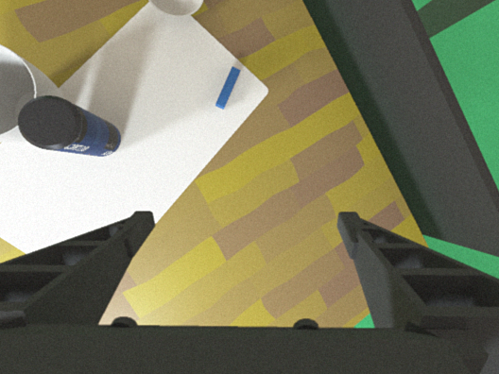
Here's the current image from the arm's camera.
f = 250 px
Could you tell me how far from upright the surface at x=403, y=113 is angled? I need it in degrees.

~0°

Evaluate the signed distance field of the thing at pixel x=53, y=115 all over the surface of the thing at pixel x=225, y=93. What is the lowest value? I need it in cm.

~14.6cm

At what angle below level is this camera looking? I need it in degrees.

~79°

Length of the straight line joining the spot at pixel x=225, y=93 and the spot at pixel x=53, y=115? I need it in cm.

~22.0cm

